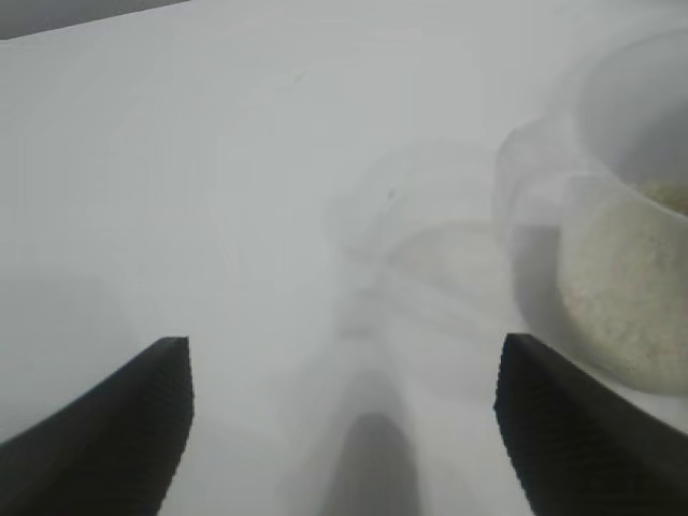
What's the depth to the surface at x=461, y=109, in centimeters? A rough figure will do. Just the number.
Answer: 27
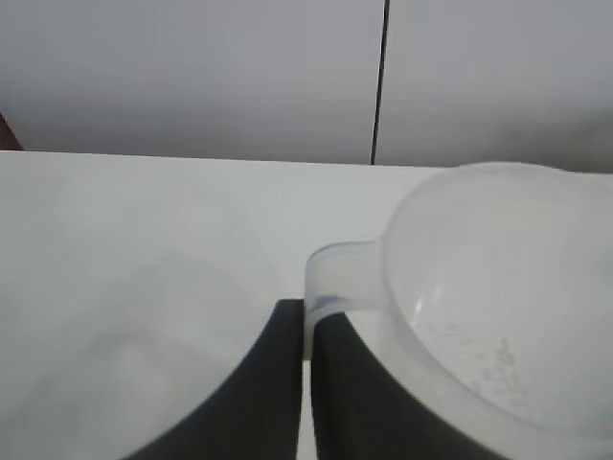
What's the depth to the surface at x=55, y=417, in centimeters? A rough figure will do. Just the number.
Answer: 30
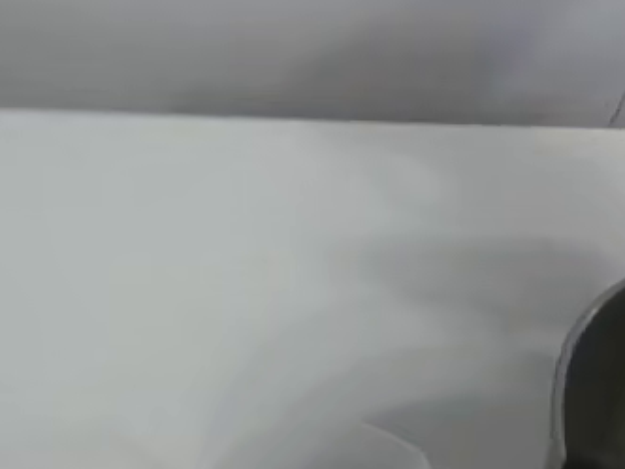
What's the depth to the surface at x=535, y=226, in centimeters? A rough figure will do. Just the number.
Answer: 47
